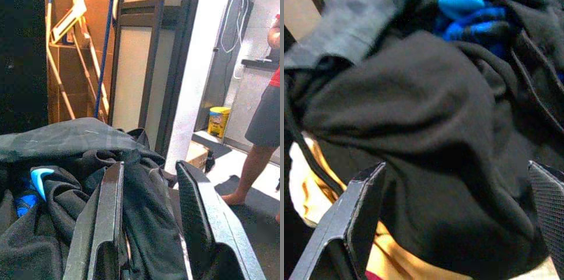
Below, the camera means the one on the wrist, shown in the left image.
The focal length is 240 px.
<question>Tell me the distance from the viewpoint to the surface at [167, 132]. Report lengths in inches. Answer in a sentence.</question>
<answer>The surface at [167, 132] appears at a camera distance of 43.1 inches.</answer>
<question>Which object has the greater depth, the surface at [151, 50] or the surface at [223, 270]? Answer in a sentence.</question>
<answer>Between the surface at [151, 50] and the surface at [223, 270], the greater distance from the camera belongs to the surface at [151, 50].</answer>
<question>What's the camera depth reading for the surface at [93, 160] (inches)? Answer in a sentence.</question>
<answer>From the lens, the surface at [93, 160] is about 8.9 inches away.</answer>
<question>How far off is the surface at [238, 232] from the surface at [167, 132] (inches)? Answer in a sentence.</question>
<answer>As the crow flies, the surface at [167, 132] to the surface at [238, 232] is 40.5 inches.</answer>
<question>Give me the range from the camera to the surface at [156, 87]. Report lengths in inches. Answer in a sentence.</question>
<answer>The range from the camera to the surface at [156, 87] is 39.2 inches.</answer>
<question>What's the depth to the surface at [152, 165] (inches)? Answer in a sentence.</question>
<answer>From where the picture was taken, the surface at [152, 165] is about 10.3 inches away.</answer>
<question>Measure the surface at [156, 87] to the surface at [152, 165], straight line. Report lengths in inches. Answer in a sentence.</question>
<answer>A straight line from the surface at [156, 87] to the surface at [152, 165] would be 30.6 inches long.</answer>
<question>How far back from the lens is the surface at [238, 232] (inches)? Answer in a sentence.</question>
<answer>In this image, the depth of the surface at [238, 232] is roughly 2.8 inches.</answer>
